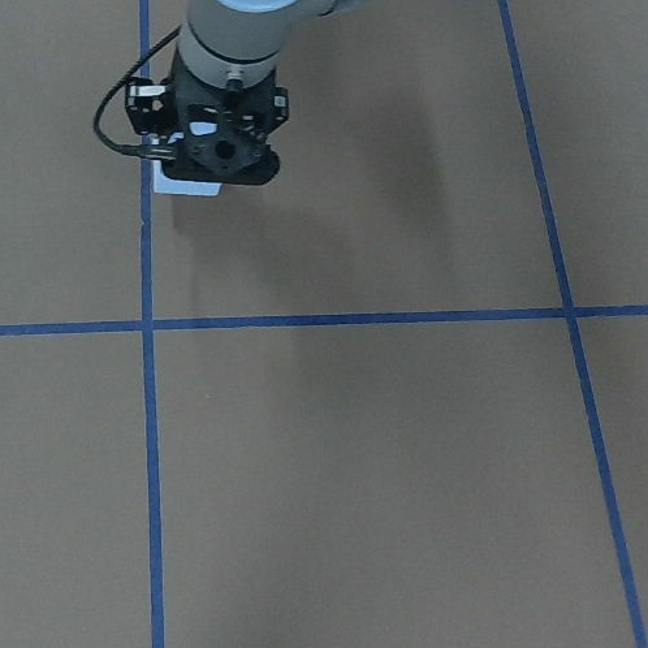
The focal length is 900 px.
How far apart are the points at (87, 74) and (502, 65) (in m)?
0.45
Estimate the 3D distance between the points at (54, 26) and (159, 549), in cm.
54.4
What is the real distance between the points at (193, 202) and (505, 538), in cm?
41.1
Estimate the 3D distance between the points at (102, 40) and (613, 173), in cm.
55.2
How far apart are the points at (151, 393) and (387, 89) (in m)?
0.41
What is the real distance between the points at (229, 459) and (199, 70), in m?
0.35
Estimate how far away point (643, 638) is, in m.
0.75
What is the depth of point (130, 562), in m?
0.75
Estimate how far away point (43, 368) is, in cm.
81.4
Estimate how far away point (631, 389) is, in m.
0.83
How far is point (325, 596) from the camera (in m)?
0.75
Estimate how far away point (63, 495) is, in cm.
77.3
